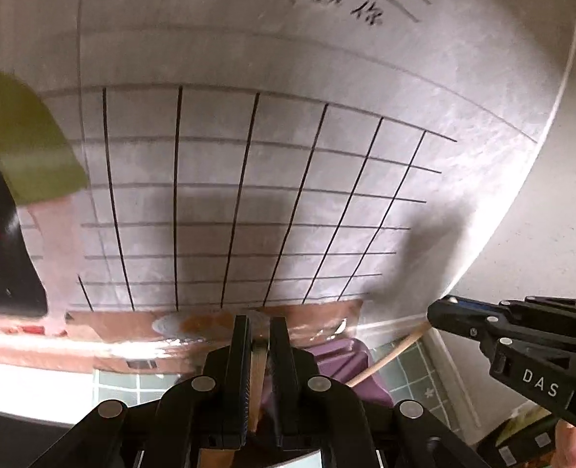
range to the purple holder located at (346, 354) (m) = 0.275
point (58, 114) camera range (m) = 0.117
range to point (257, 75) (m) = 0.141
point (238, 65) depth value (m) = 0.135
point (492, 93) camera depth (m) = 0.181
